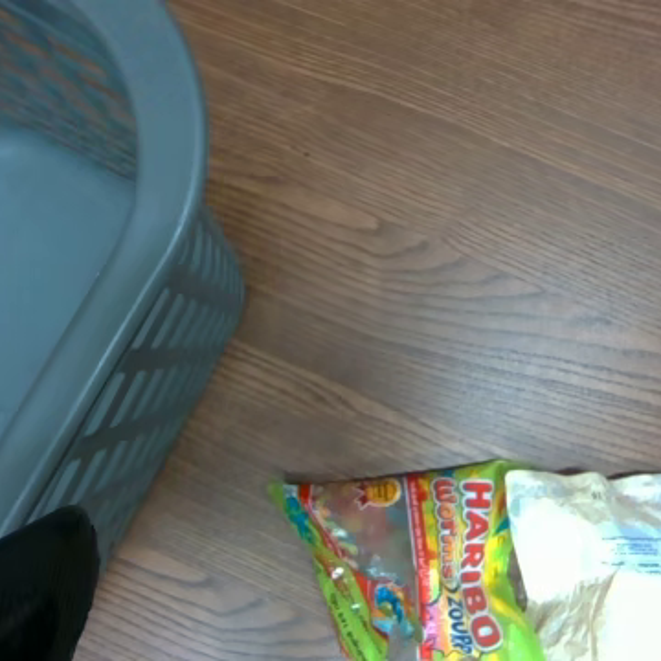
The packet at [406, 533] closer than 60 cm to the fingertips?
Answer: yes
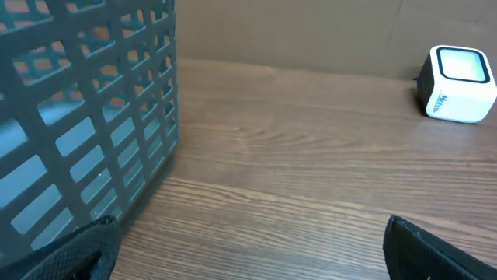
The grey basket at [88, 85] closer than 16 cm to the fingertips?
Answer: yes
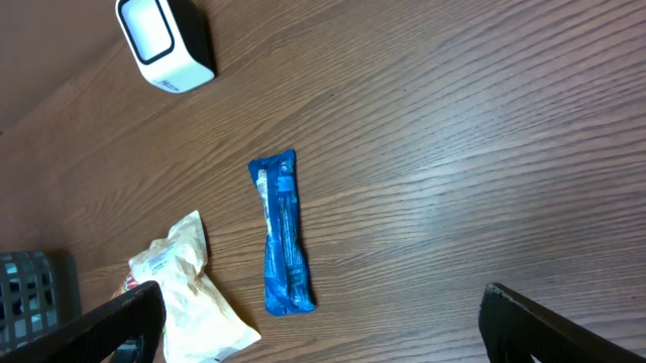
The blue packet at [288, 300] closer than 40 cm to the fingertips?
Answer: yes
